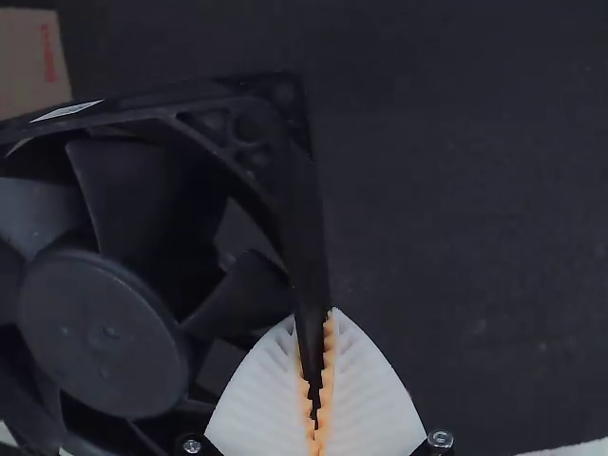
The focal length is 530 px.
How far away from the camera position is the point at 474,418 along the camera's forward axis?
298 mm

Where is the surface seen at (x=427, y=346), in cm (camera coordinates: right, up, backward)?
(6.8, -6.2, -29.3)

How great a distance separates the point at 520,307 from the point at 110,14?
0.307m

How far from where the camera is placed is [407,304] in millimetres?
290

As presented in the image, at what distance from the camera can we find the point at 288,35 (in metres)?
0.264

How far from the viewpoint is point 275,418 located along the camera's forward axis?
0.362 feet

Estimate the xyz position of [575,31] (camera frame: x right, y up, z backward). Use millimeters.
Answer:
(141, 111, -224)

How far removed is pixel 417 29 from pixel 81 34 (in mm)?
215

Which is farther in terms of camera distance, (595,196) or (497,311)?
(497,311)

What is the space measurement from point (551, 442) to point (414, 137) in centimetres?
21.8

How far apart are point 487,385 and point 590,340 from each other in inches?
2.79

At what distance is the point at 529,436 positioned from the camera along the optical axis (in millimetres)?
292

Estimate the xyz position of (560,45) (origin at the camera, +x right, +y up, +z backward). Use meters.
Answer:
(0.132, 0.103, -0.229)

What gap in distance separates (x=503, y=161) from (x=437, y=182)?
1.49 inches

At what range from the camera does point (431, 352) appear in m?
0.294

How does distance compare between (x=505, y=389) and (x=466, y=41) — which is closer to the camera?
(x=466, y=41)

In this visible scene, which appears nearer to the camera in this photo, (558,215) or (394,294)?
(558,215)

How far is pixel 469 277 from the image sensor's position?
0.277 meters

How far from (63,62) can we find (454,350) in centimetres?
30.8

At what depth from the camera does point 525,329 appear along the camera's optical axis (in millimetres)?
276

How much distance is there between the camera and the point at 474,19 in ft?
0.779
